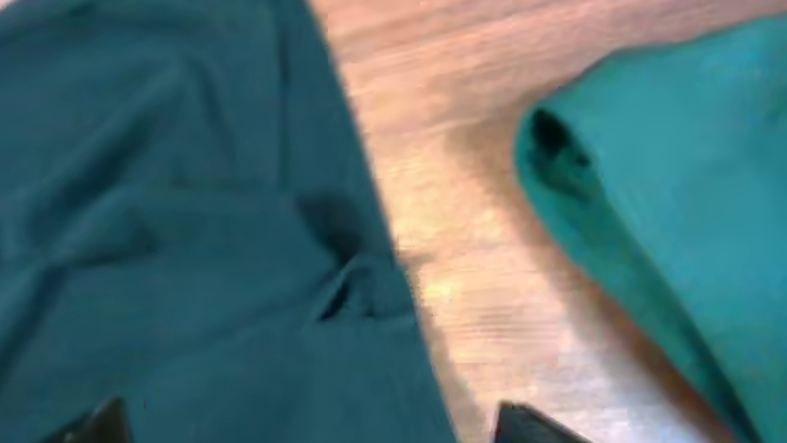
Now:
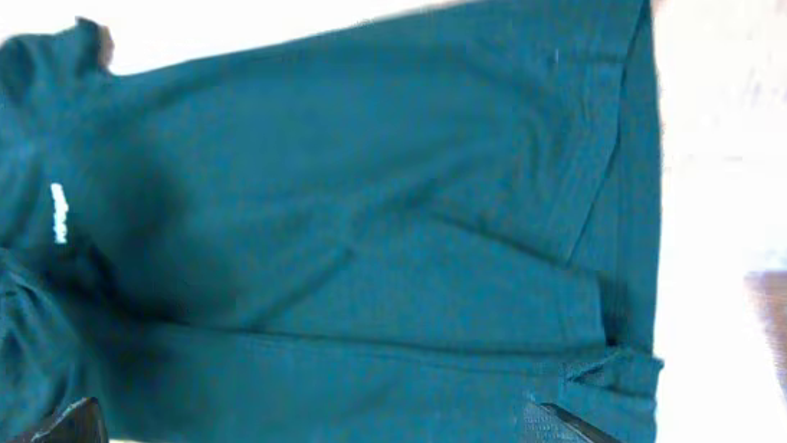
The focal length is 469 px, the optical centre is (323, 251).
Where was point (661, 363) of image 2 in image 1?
[406, 266]
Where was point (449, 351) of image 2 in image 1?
[192, 343]
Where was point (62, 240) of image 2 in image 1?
out of view
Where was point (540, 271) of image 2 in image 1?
[254, 210]
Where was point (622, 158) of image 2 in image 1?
[294, 62]
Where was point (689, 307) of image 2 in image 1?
[411, 193]
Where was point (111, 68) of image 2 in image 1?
out of view
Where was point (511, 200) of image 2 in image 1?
[202, 144]
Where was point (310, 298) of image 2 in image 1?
[25, 341]
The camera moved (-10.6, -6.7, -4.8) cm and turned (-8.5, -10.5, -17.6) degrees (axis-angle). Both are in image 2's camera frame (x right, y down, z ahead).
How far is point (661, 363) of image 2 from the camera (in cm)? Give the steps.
Same point in image 1: (406, 266)
Lens distortion: small
With the camera's turn undone = (406, 266) rotated by (8.5, 10.5, 17.6) degrees = (500, 236)
Shift in x = 500 - 661 = -161 px
Pixels from centre = 500 - 323 = 177 px
Depth = (focal length × move right - pixels from centre × move ahead) / shift = (469 × (-10.6) - 177 × (-4.8)) / (-161) = (-4971.4 - (-849.6)) / (-161) = -4121.8 / (-161) = 25.6 cm
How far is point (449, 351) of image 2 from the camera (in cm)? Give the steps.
Same point in image 1: (192, 343)
Lens distortion: small
With the camera's turn undone = (192, 343) rotated by (8.5, 10.5, 17.6) degrees = (271, 242)
Shift in x = 271 - 449 = -178 px
Pixels from centre = 271 - 323 = -52 px
Depth = (focal length × move right - pixels from centre × move ahead) / shift = (469 × (-10.6) - (-52) × (-4.8)) / (-178) = (-4971.4 - 249.6) / (-178) = -5221 / (-178) = 29.3 cm
